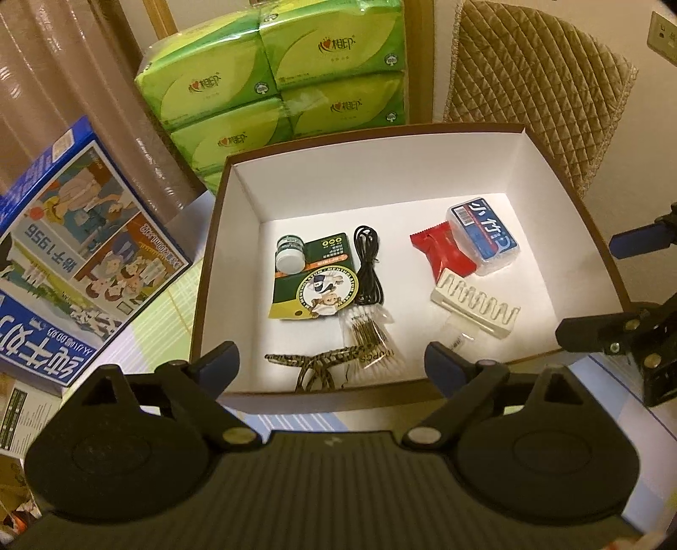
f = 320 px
Operator: I want to know how far the spot at [502, 399] is from the camera. [metres]
Robot: ~0.078 meters
Operator: I want to know how far the spot at [554, 137] is from the camera. [metres]
Robot: ~0.543 meters
Operator: I want to know how far the spot at [133, 162] is from the camera. [metres]
Robot: ~1.034 meters
Operator: I want to know how far the spot at [451, 199] is from the camera. [metres]
Robot: ~0.394 meters
Operator: I want to know how far the spot at [284, 381] is from the camera. [metres]
Robot: ~0.304 meters
Operator: I want to know how far the spot at [572, 114] is from the camera. [metres]
Robot: ~0.473 meters
